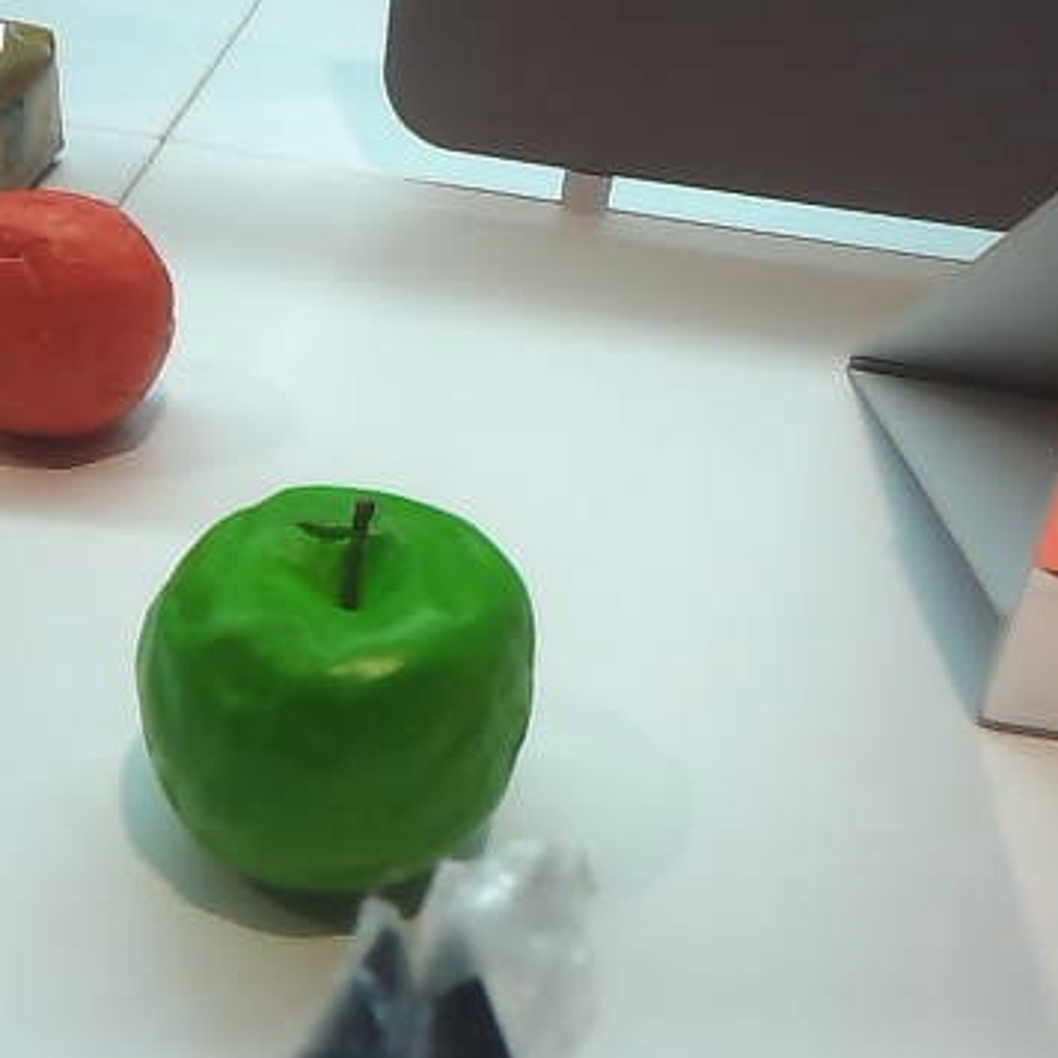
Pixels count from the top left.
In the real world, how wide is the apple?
3.0 inches.
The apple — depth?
9.6 inches.
